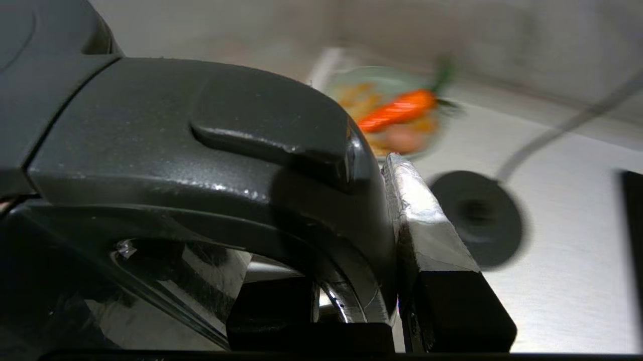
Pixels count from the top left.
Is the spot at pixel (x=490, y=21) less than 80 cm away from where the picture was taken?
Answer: yep
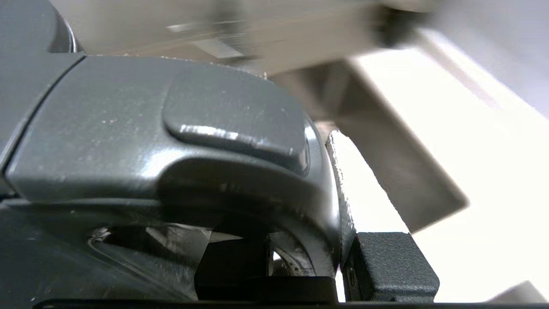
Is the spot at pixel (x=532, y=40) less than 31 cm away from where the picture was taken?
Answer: nope
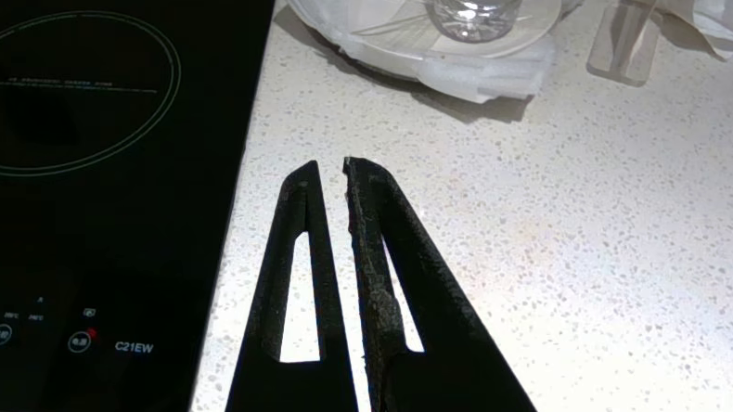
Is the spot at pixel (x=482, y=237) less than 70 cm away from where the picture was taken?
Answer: yep
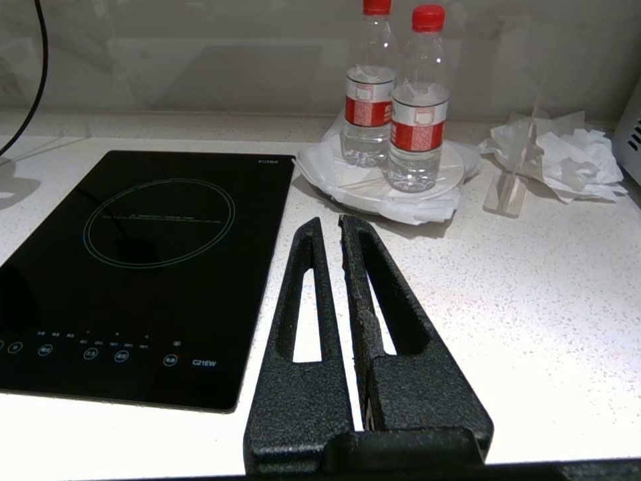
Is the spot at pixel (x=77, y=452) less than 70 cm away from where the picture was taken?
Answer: yep
